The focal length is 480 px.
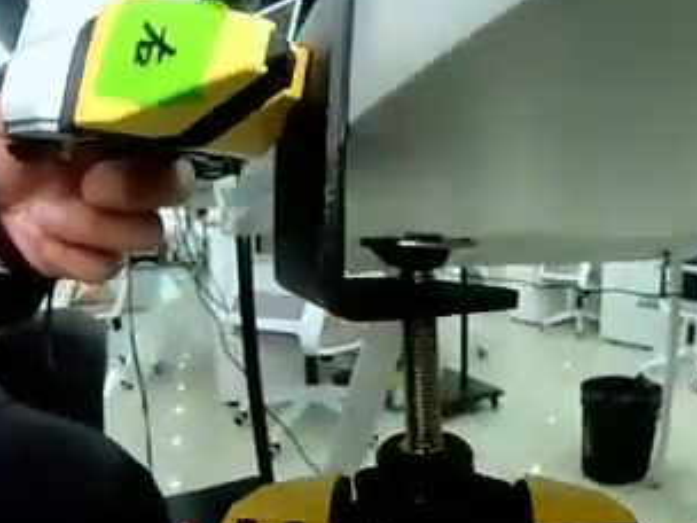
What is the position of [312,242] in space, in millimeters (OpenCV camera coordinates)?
(-5, -3, 73)

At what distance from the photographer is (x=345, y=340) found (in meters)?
1.604

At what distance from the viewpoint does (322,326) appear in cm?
150.4

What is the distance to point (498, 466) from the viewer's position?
4.648ft

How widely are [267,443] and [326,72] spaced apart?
3.621 feet

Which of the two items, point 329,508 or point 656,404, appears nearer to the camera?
point 329,508

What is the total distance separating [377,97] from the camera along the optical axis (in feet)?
0.180

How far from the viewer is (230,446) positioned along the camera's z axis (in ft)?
5.412

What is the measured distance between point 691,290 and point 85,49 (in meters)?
2.370

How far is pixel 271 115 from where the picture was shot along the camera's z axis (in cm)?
8.5

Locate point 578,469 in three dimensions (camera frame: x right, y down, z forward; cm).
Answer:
(70.3, 67.6, 131.1)

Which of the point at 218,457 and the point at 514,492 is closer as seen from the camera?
the point at 514,492

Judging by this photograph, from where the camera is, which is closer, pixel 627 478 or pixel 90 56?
pixel 90 56

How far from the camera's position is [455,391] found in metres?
2.012

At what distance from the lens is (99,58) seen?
0.083 m

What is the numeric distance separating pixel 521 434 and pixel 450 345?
926 mm

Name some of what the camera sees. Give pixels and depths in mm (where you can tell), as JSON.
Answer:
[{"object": "clamp", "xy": [370, 301]}, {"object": "knob", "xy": [427, 519], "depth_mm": 82}]

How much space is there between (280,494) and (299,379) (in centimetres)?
178.1
